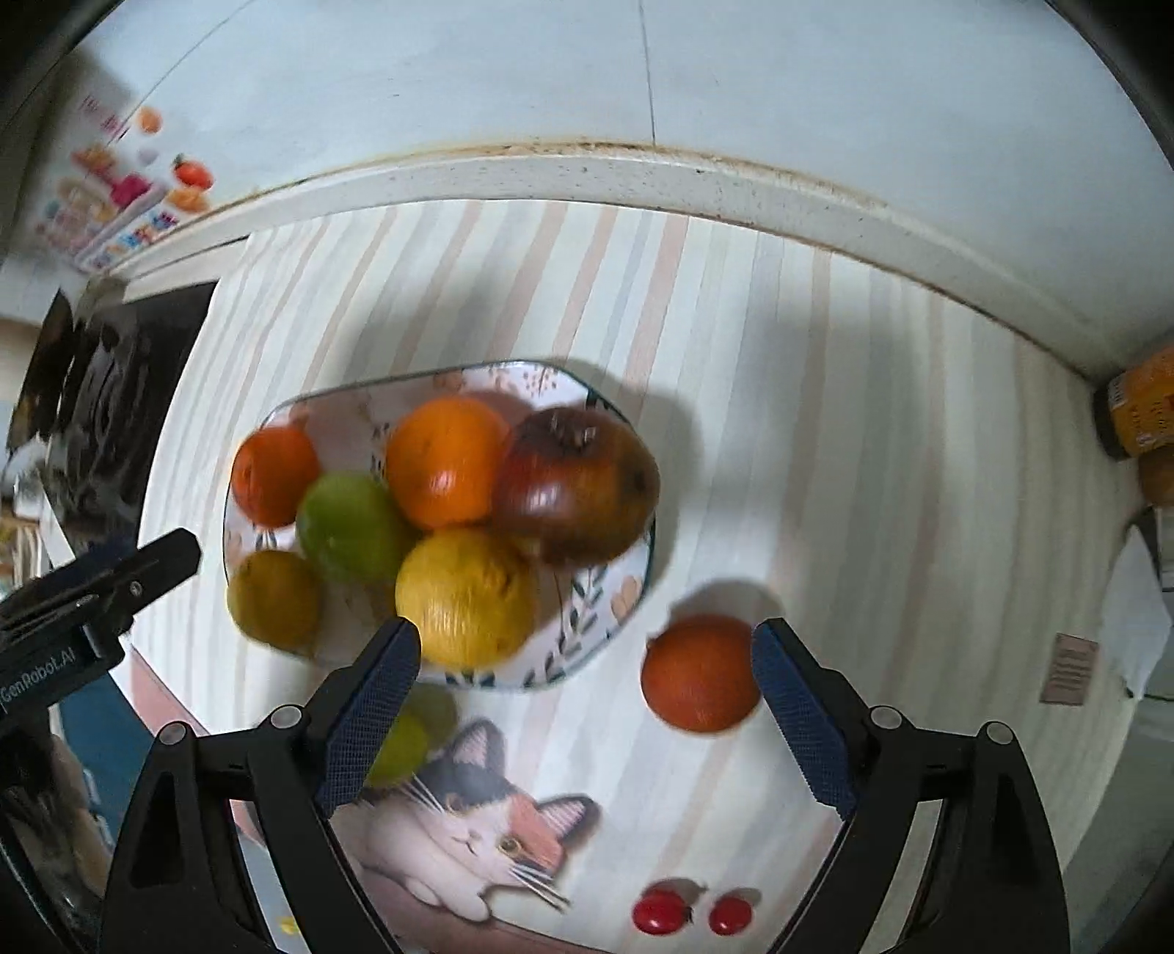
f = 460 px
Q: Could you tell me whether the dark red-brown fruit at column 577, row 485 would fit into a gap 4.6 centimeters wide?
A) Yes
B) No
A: B) No
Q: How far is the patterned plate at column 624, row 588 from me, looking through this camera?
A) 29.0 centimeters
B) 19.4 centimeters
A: B) 19.4 centimeters
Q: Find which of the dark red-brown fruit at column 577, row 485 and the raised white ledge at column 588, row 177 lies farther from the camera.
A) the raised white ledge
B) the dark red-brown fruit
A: A) the raised white ledge
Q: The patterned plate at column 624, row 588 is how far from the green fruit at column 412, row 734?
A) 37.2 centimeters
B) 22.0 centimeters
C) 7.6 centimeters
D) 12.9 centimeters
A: D) 12.9 centimeters
